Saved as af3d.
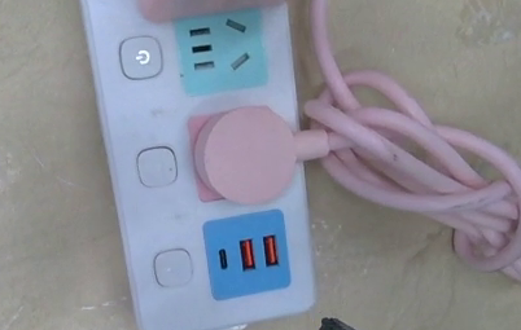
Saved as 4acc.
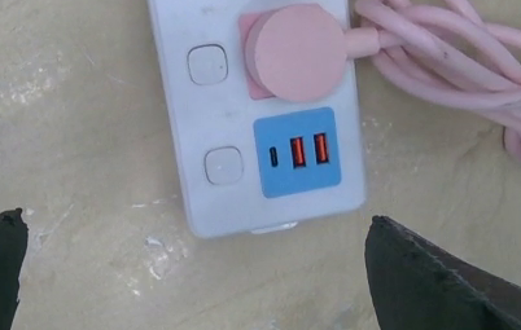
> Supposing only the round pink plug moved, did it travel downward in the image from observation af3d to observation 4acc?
no
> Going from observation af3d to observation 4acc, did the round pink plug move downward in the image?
no
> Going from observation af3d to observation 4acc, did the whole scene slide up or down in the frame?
up
